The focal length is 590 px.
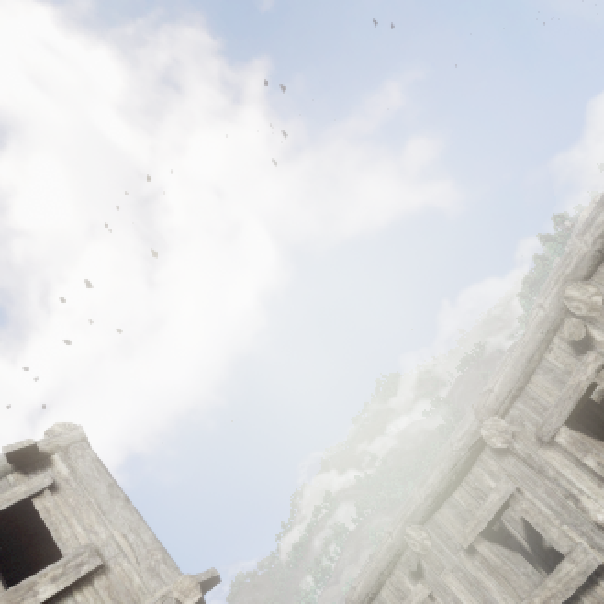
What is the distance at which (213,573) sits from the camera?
6.64 metres

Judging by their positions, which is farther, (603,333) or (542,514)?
(542,514)

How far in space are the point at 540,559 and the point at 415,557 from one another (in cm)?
234

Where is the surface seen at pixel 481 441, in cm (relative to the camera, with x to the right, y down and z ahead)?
(249, 201, 870)

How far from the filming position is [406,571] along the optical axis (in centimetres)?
959

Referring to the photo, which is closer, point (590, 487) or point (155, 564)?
point (155, 564)

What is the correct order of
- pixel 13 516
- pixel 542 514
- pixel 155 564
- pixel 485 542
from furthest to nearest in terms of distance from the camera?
pixel 485 542
pixel 542 514
pixel 13 516
pixel 155 564

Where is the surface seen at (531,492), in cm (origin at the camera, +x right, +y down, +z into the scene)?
(300, 258, 827)

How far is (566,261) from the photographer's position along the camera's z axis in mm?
7857

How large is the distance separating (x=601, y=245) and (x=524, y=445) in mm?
2793

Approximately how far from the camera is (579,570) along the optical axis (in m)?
7.77

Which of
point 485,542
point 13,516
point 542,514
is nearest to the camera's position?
point 13,516

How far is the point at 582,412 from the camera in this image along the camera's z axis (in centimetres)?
984

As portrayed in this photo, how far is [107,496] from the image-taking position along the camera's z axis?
704 cm

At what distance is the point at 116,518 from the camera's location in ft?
22.5

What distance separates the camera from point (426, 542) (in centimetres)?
930

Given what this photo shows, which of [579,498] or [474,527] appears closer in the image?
[579,498]

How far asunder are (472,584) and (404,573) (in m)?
1.16

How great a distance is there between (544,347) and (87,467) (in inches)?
242

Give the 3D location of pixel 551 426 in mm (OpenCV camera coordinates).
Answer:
(3146, 1630, 7993)

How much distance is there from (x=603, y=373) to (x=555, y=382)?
598 millimetres

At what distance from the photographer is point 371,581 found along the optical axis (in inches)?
392

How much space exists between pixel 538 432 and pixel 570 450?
0.41 metres
